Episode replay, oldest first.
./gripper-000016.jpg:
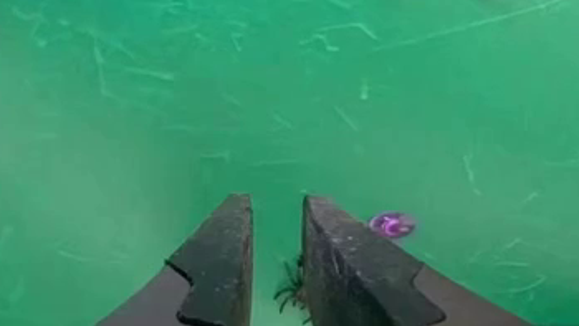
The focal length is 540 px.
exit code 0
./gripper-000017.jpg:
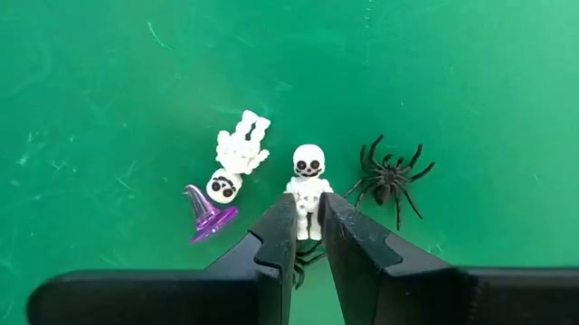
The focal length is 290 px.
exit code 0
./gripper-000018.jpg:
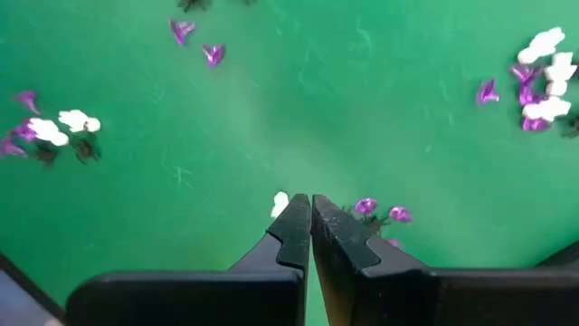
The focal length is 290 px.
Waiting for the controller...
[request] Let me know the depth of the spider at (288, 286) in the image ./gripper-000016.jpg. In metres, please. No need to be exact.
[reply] roughly 0.29 meters
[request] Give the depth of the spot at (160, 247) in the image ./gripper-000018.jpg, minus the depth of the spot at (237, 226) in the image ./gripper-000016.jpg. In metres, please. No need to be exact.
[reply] 0.23 meters
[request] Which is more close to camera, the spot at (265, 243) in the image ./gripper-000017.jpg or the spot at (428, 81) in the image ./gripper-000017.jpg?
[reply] the spot at (265, 243) in the image ./gripper-000017.jpg
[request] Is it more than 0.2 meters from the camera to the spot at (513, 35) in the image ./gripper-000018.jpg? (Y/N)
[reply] Y
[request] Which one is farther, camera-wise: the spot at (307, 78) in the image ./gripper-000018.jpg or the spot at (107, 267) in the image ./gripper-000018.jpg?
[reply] the spot at (107, 267) in the image ./gripper-000018.jpg
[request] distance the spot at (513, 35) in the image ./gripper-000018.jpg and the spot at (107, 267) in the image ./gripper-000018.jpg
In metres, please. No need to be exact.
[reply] roughly 0.47 meters
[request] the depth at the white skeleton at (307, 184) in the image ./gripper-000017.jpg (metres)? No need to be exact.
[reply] roughly 0.11 meters
